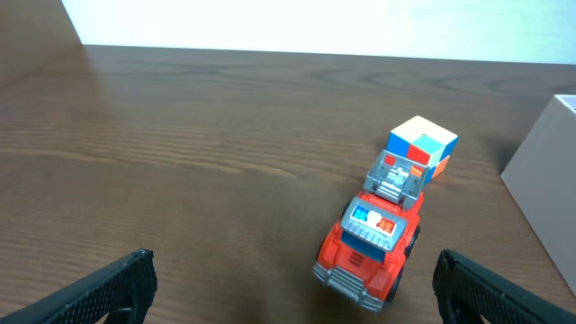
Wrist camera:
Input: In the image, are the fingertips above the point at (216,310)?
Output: Yes.
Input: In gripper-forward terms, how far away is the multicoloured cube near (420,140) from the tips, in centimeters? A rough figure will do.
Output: Close to 20 centimeters.
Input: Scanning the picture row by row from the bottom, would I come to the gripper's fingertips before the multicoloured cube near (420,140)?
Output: Yes.
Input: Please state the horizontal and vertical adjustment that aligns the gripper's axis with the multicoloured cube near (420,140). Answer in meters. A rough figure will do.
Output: Move 0.13 meters right and 0.04 meters down.
